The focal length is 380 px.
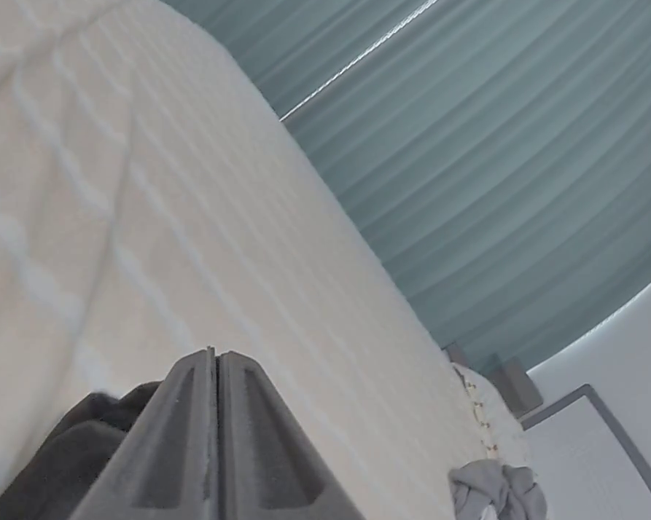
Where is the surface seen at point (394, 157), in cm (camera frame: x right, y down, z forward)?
(29.9, -41.3, 157.5)

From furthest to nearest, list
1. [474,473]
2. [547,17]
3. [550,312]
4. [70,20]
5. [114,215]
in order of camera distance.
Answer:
[550,312] > [547,17] > [474,473] > [70,20] > [114,215]

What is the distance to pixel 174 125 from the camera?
400 mm

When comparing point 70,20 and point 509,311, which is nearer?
point 70,20

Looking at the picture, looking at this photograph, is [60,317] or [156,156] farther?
[156,156]

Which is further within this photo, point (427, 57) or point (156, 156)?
point (427, 57)

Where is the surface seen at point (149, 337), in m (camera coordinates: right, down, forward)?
(-0.102, 0.050, 0.212)

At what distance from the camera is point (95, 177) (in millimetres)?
225

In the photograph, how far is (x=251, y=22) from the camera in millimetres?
1394

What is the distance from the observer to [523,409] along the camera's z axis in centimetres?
164.9

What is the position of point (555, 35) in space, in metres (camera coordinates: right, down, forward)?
(1.033, -0.854, 1.357)

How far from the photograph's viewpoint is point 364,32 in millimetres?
1398

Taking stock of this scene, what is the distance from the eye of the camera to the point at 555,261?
1696mm

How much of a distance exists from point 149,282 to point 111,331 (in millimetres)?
56

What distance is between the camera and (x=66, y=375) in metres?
0.149

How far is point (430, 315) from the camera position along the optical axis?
1832 mm

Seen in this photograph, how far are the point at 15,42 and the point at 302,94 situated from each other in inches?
55.93

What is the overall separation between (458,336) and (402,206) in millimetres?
703

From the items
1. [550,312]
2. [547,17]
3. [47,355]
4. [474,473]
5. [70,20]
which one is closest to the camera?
[47,355]

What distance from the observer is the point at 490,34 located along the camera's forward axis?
1376mm

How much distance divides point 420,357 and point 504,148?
993mm

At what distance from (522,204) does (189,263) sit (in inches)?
64.86

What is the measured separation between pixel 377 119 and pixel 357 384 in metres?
1.269
